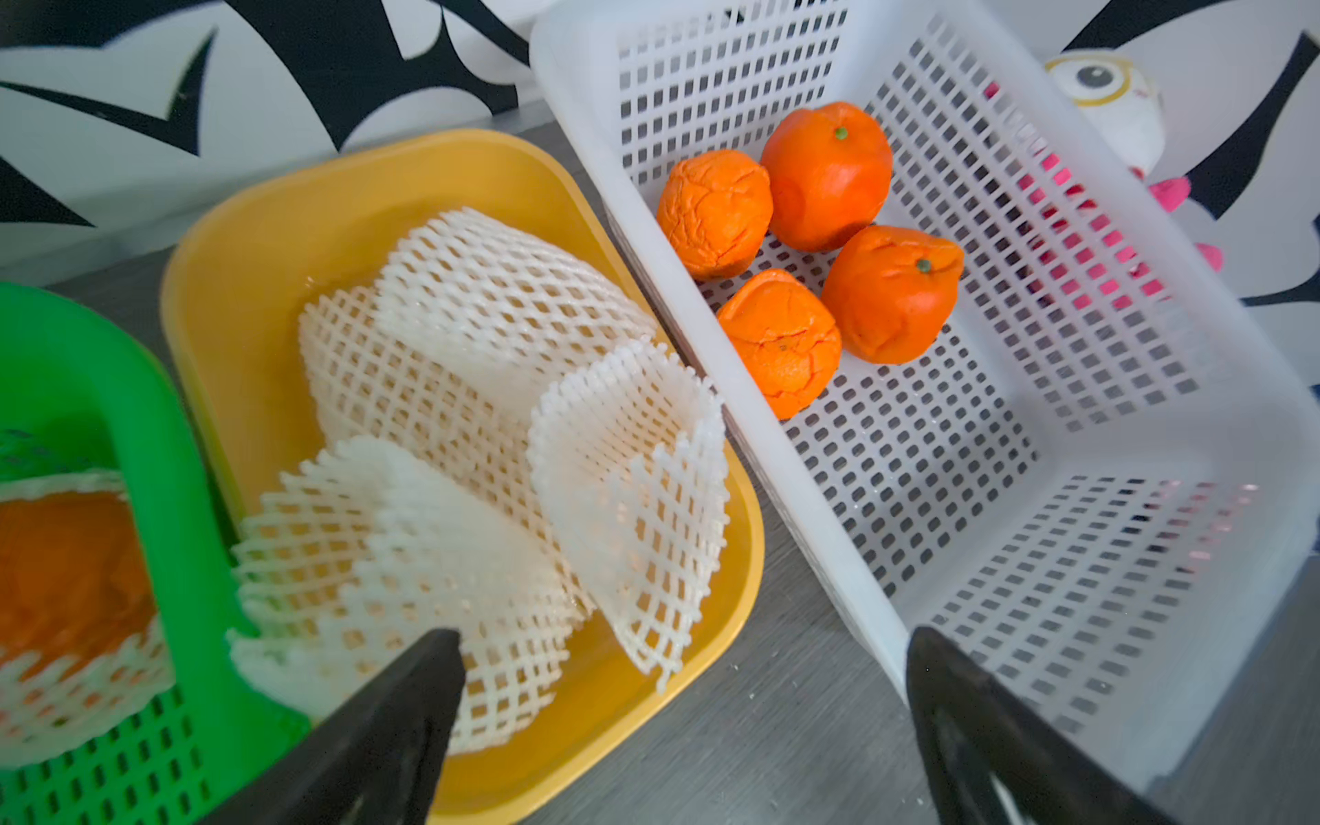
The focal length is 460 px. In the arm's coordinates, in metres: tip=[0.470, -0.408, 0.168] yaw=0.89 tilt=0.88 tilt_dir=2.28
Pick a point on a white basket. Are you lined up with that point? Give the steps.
White basket: pixel (1001, 464)
Spot straight below the gripper: (634, 636)
Error right in the image ≈ 0.243 m
Error up in the image ≈ 0.084 m
Image right, in the arm's axes = (cos(yaw), sin(yaw)) = (cos(0.89), sin(0.89)) = (0.629, 0.777)
Image up, in the arm's axes = (-sin(yaw), cos(yaw)) = (-0.777, 0.629)
Move = error right × image right + error up × image up = 0.243 × (0.629, 0.777) + 0.084 × (-0.777, 0.629) = (0.088, 0.242) m
Target = tip + move = (0.470, -0.408) + (0.088, 0.242) = (0.558, -0.166) m
Length of the move = √(0.088² + 0.242²) = 0.258 m
Lined up (within 0.02 m)? 0.258 ≥ 0.02, so no
